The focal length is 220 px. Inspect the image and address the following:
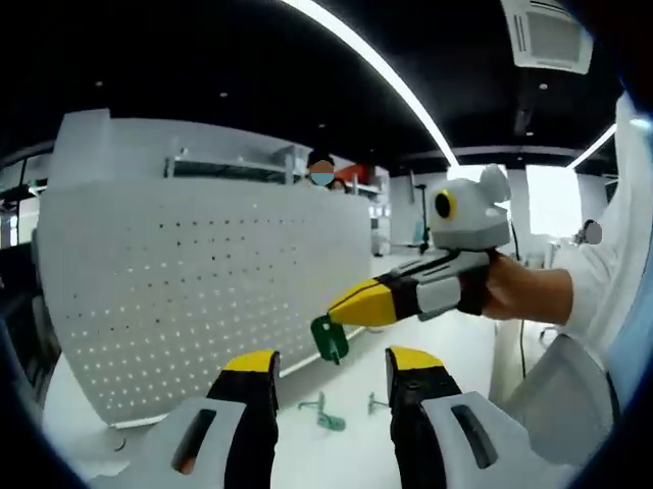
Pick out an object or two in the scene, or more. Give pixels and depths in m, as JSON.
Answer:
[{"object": "table", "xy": [449, 357], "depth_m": 0.394}, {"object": "small green hook", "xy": [330, 339], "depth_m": 0.157}, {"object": "white perforated mounting plate", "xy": [204, 295], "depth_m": 0.274}]

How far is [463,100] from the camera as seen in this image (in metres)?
2.182

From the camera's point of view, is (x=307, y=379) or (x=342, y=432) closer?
(x=342, y=432)

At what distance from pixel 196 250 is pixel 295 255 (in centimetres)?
18.4

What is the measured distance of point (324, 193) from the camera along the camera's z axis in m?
0.452

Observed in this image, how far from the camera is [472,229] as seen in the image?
0.479 ft

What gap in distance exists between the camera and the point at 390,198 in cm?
536.5

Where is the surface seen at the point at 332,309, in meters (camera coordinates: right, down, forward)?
(0.002, 0.045, 0.158)

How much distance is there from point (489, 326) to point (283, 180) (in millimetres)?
3068

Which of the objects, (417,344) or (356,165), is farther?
(356,165)

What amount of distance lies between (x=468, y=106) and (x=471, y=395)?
151.60 inches

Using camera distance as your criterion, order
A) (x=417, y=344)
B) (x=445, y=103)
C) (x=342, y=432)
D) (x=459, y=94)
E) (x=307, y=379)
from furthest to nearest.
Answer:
(x=445, y=103), (x=459, y=94), (x=417, y=344), (x=307, y=379), (x=342, y=432)

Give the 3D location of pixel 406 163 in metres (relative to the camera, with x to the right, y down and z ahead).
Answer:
(1.948, -2.165, 4.923)

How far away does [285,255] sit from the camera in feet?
1.260

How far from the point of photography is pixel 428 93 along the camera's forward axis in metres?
2.215

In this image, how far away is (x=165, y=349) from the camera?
0.725 ft

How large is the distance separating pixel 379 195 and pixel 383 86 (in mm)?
2854

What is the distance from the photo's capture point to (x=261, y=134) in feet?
9.496
